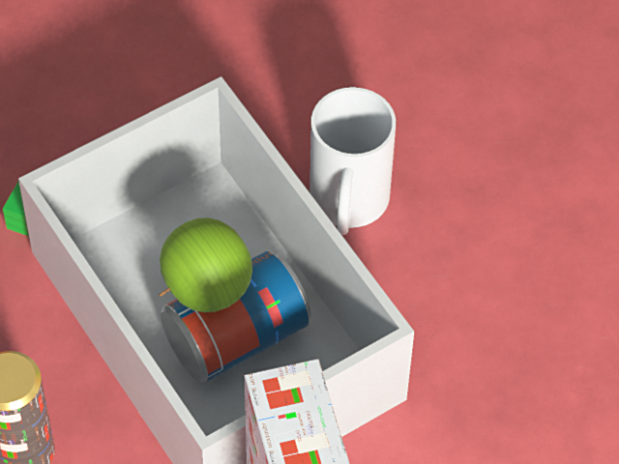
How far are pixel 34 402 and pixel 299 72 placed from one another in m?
0.480

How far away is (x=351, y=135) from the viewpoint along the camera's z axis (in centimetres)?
193.2

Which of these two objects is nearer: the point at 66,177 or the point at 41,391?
the point at 41,391

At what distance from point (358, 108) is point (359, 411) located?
0.905 ft

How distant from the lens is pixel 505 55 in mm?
2037

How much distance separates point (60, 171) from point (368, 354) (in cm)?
31.5

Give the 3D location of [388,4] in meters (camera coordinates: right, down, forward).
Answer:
(0.076, -0.219, 2.067)

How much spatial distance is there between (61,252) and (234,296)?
156 millimetres

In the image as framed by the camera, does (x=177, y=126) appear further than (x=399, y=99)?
No

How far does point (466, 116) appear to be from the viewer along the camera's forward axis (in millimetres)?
1999

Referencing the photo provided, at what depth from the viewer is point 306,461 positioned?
1563 millimetres

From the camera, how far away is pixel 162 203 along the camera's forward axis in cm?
194.0

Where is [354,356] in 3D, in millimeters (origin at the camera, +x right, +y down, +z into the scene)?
(36, 100, 1727)

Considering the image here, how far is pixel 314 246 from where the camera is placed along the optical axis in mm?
1837

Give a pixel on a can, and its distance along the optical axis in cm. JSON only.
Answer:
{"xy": [239, 323], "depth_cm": 179.9}

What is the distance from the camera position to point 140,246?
191.5cm

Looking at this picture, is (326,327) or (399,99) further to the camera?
(399,99)

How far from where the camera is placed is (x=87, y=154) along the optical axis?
182.8 cm
